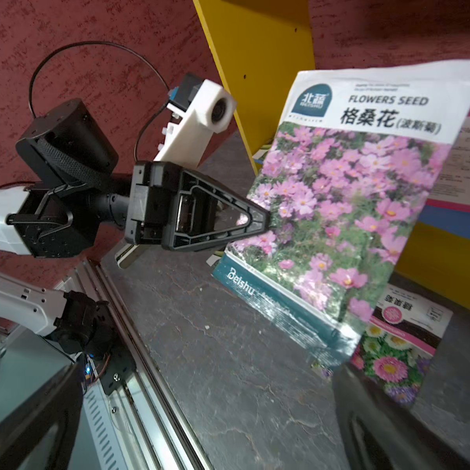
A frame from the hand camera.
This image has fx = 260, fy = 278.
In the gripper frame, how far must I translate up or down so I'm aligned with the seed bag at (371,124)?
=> Up by 7.0 centimetres
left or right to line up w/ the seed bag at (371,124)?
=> Right
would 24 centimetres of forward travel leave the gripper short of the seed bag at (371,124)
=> No
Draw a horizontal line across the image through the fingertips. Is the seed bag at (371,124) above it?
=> Yes
